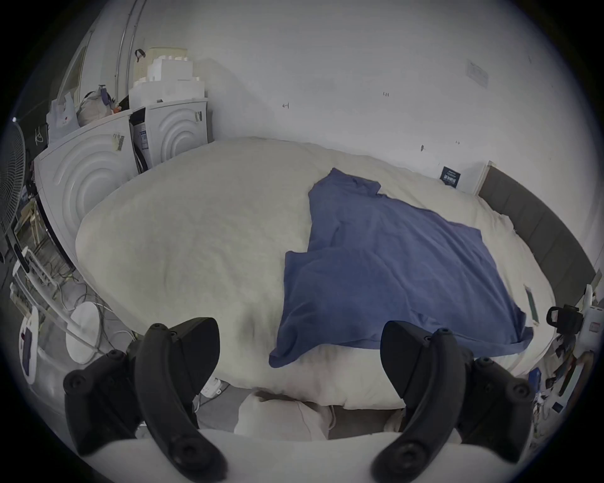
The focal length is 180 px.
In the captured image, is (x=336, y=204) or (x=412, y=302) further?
(x=336, y=204)

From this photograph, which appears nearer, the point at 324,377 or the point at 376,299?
the point at 324,377

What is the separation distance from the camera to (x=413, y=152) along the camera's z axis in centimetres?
98.0

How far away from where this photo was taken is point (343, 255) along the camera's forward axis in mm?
298

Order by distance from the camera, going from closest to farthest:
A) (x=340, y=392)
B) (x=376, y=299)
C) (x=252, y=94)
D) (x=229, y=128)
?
1. (x=340, y=392)
2. (x=376, y=299)
3. (x=252, y=94)
4. (x=229, y=128)

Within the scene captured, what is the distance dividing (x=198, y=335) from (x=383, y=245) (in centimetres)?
34.2

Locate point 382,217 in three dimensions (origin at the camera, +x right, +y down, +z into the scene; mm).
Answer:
(197, -61, 407)

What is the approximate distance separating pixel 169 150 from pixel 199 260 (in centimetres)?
101.8

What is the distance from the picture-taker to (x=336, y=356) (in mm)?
190

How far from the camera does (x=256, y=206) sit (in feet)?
1.307

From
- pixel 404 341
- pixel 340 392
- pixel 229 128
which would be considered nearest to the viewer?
pixel 404 341

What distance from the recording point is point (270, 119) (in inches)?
41.96

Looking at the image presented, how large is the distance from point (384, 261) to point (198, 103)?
144.8 cm

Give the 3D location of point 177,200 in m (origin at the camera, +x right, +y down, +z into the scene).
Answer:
(-0.337, -0.114, 0.398)

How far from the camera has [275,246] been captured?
1.019 feet

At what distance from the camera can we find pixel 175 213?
0.353 m

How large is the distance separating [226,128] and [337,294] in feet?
4.892

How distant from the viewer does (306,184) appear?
0.513 meters

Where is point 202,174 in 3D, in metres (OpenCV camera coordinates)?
(-0.349, -0.236, 0.528)

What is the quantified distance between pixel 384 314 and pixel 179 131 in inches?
52.65

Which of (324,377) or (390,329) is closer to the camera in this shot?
(390,329)

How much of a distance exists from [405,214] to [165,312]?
22.34 inches

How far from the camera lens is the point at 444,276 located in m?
0.291
